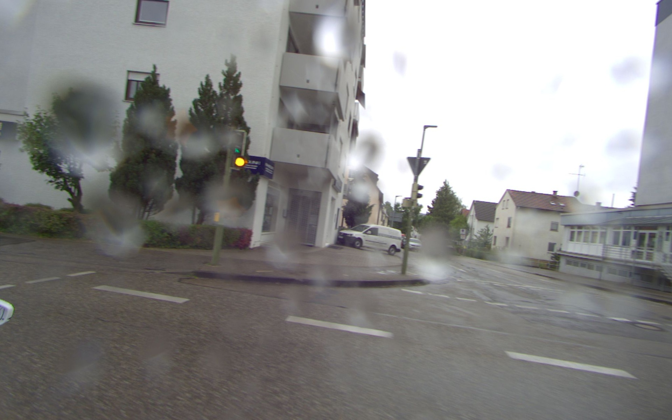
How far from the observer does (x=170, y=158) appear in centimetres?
929

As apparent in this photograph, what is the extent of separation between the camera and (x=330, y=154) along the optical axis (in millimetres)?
12798

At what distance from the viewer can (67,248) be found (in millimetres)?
7651

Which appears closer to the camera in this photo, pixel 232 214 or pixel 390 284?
pixel 390 284

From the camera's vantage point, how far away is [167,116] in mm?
9231

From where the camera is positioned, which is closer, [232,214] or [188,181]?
[188,181]

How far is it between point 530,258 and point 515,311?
45848 millimetres

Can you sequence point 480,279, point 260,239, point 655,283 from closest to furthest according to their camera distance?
point 260,239
point 480,279
point 655,283

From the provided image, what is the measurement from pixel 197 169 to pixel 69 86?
7.54 m

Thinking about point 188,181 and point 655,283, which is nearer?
point 188,181

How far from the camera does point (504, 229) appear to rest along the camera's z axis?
51830mm

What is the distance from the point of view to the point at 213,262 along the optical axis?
783 centimetres

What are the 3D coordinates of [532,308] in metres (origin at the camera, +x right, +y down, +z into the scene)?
(4.85, 2.13, 8.59)

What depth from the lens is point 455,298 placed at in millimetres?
8772

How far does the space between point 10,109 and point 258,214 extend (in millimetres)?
13407

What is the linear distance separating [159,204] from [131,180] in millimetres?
960

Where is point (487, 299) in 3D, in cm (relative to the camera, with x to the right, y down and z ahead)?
(417, 213, 958)

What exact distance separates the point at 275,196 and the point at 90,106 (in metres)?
7.73

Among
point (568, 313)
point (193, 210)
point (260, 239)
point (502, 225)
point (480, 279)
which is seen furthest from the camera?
point (502, 225)

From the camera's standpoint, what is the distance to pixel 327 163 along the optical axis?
41.8ft

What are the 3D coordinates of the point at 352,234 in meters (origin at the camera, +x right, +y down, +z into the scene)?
(0.98, 0.96, 22.39)

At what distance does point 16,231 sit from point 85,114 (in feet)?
13.4

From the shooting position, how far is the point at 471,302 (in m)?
8.32
